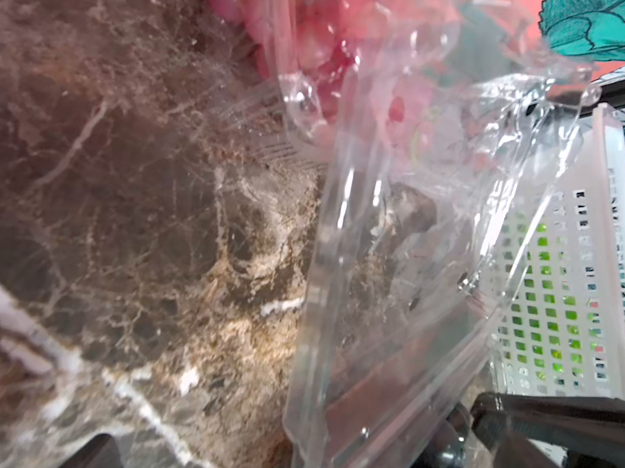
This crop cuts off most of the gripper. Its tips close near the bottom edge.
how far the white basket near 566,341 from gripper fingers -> I'd put it at 29 cm.
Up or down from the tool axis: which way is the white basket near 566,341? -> It's down.
